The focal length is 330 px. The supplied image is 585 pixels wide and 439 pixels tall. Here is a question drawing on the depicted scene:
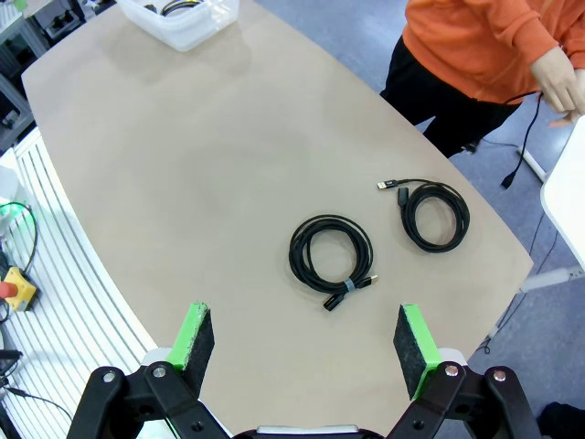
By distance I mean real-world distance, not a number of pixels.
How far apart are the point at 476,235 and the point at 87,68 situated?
0.92 meters

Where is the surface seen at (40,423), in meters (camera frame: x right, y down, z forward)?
(-0.614, 0.478, 0.521)

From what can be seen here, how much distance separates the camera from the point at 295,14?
189.5 cm

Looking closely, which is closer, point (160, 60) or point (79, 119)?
point (79, 119)

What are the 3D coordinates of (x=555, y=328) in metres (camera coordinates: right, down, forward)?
(1.464, 0.564, 1.355)

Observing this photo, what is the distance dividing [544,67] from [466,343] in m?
0.48

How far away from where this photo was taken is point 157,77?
1.996 feet

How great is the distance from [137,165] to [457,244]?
579mm

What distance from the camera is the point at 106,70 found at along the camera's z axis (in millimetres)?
615

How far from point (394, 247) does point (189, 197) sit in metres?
0.35

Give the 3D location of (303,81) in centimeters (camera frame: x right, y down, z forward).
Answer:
(2.2, -28.9, 61.2)

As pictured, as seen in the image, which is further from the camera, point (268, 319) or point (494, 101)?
point (494, 101)

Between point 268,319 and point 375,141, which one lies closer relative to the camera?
point 268,319

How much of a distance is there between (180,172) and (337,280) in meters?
0.32

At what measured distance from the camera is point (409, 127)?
59.0 cm

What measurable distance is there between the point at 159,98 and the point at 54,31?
2348 mm

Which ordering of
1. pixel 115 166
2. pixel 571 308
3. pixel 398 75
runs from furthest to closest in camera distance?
pixel 571 308, pixel 398 75, pixel 115 166

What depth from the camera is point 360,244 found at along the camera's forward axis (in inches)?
20.09

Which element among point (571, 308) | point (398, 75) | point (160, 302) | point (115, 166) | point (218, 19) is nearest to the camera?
point (160, 302)

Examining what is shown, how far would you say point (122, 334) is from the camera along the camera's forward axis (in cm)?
60.3

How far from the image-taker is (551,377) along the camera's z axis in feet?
4.18

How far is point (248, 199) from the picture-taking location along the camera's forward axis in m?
0.54

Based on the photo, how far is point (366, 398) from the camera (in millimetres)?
456
